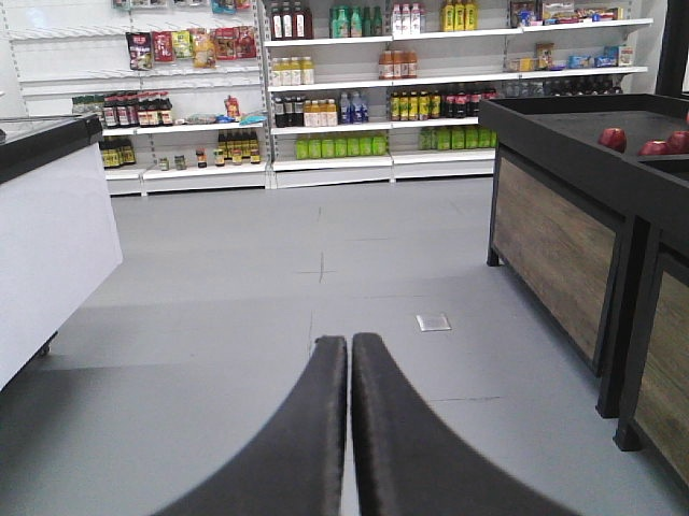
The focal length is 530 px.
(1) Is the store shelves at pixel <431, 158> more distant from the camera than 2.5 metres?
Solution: Yes
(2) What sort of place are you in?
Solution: A grocery store
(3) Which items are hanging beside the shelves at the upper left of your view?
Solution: Colourful snack bags
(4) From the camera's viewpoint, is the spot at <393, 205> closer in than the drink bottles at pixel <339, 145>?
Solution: Yes
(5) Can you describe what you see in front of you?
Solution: I see an open grey floor between display stands, one of them holding red fruit, with white shelves of bottles and packaged goods along the back wall.
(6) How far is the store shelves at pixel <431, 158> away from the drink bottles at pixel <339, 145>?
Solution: About 0.7 metres apart.
